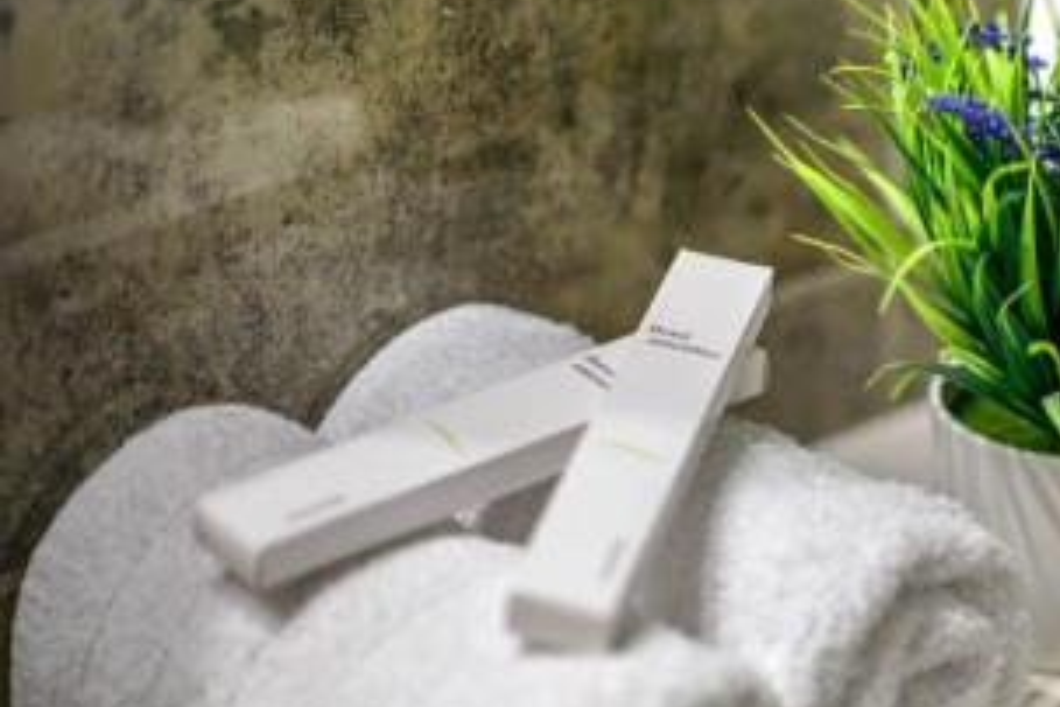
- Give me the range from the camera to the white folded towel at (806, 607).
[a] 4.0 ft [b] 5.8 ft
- a
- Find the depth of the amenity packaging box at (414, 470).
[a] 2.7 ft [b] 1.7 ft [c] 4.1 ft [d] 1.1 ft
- c
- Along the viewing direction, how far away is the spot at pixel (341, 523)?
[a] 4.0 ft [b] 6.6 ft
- a
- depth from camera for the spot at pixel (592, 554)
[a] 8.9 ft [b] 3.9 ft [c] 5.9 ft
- b
